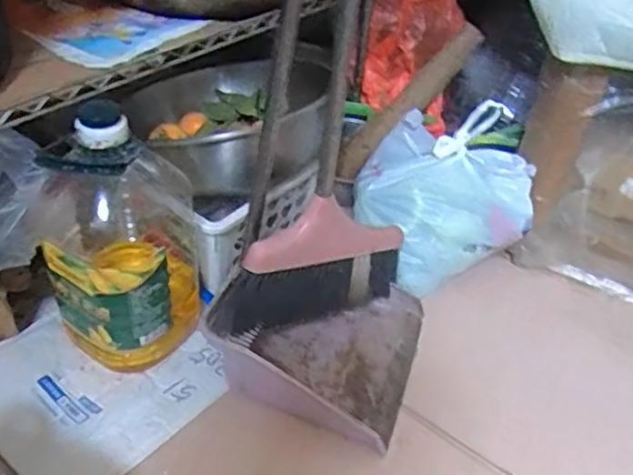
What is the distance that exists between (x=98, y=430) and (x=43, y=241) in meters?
0.22

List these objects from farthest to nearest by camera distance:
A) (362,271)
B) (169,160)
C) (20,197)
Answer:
1. (362,271)
2. (169,160)
3. (20,197)

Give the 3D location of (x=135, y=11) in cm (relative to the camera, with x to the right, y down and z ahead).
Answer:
(-24.3, -30.2, 84.4)

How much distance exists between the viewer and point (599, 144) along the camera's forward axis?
877mm

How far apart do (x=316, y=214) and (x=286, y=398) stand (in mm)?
230

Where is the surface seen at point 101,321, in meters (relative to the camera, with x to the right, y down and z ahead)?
(-0.246, 0.096, 0.721)

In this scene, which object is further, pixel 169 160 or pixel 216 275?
pixel 216 275

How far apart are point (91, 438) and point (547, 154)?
0.71 metres

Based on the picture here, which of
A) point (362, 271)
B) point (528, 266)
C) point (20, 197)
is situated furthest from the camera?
point (528, 266)

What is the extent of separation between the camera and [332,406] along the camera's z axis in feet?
2.50

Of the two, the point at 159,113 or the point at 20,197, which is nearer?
the point at 20,197

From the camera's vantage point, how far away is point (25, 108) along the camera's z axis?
25.35 inches

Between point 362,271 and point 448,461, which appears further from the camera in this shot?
point 362,271

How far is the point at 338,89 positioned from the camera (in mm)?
621

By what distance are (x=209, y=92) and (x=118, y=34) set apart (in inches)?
7.04

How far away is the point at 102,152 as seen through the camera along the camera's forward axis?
63.1cm

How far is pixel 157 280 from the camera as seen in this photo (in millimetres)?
709

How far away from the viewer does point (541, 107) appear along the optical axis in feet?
2.99

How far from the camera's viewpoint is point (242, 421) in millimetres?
748

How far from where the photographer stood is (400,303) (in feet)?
2.95

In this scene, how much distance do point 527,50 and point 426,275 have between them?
590 mm

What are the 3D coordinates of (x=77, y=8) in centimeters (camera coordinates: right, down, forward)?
(-31.1, -29.8, 82.4)

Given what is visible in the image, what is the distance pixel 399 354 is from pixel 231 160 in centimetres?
33.6
